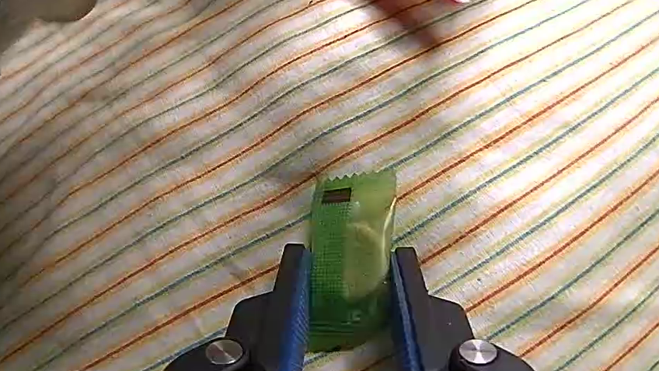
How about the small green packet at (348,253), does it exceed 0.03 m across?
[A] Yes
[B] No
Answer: [B] No
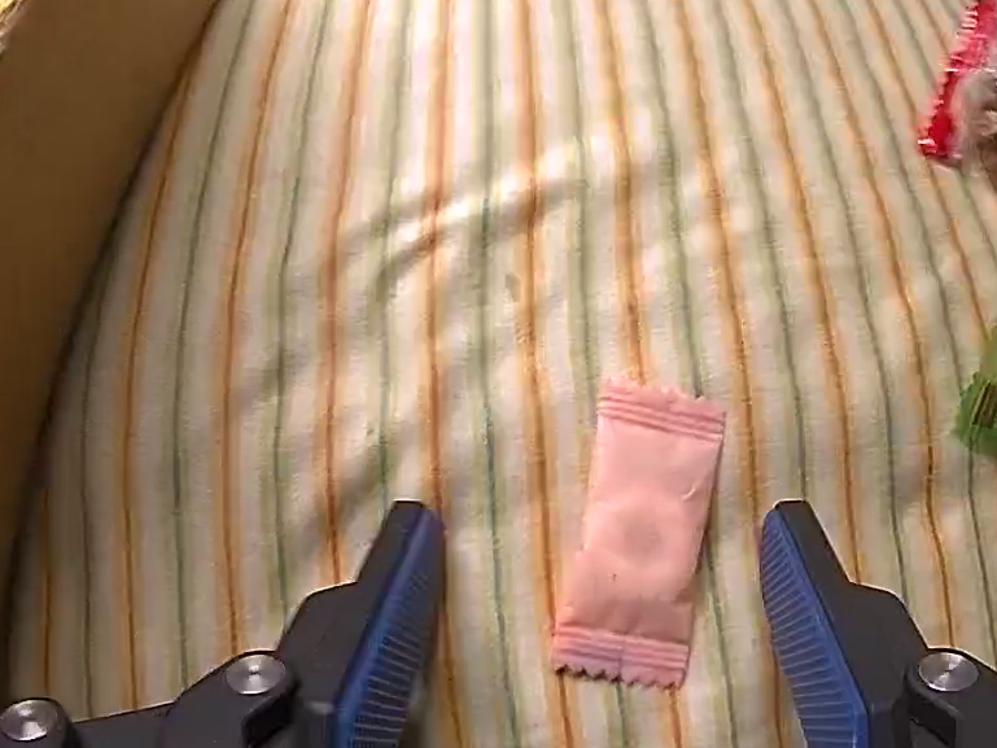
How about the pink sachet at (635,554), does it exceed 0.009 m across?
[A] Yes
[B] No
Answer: [A] Yes
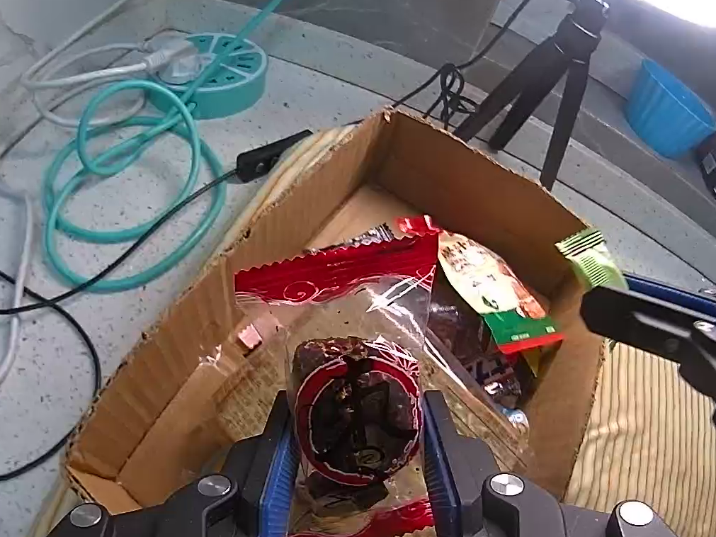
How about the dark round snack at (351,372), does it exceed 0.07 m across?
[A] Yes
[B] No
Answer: [B] No
